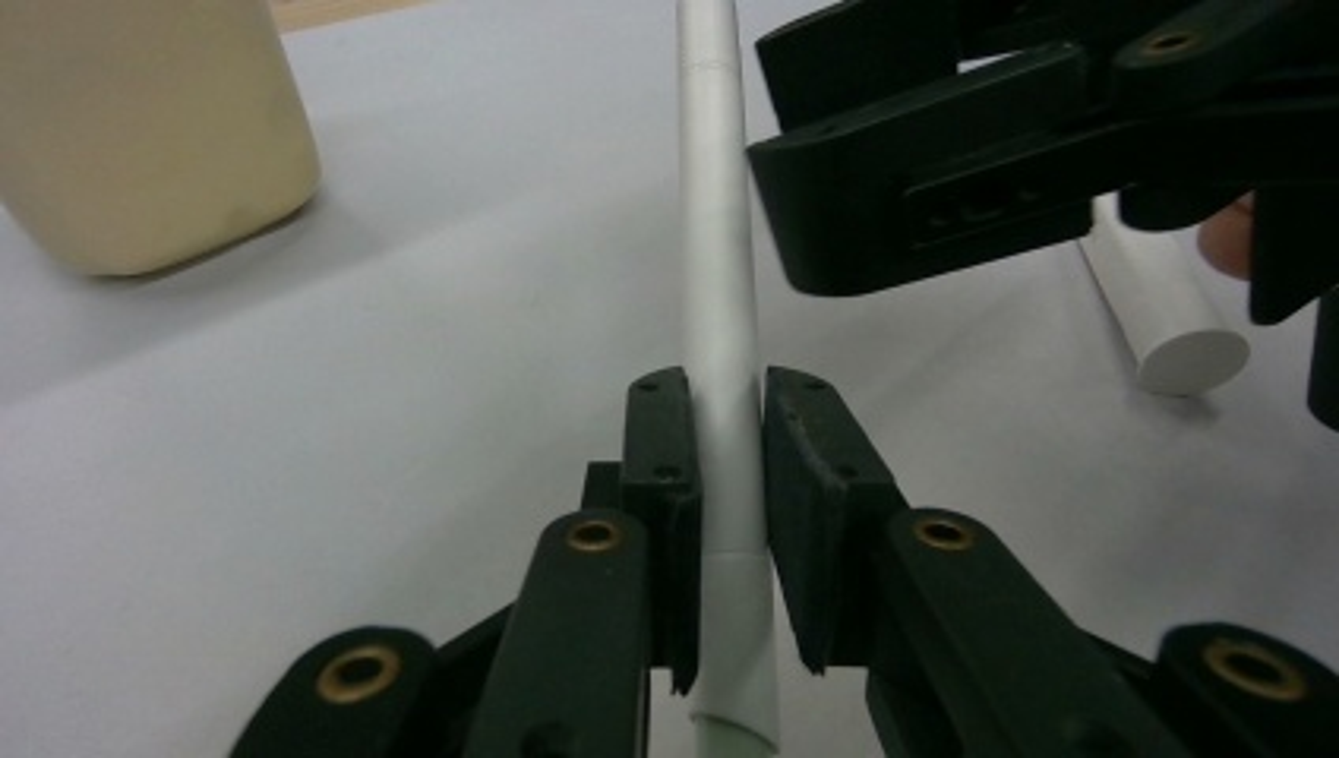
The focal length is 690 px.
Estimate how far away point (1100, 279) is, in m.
0.242
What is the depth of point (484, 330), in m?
0.214
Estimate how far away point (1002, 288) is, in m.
0.244
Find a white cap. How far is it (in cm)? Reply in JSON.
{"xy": [1160, 311], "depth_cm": 20.5}
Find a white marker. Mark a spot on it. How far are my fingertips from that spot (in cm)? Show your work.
Where the fingertips would meet: at (727, 424), depth ≈ 11.4 cm
White marker: at (718, 317), depth ≈ 10.2 cm
Ahead = object depth - fingertip depth = 10.2 - 11.4 = -1.2 cm
Right of the fingertips ≈ -0.2 cm
Down from the fingertips ≈ -1.7 cm
Distance = sqrt(ahead^2 + right^2 + down^2) = sqrt((-1.2)^2 + (-0.2)^2 + (-1.7)^2) = 2.1 cm
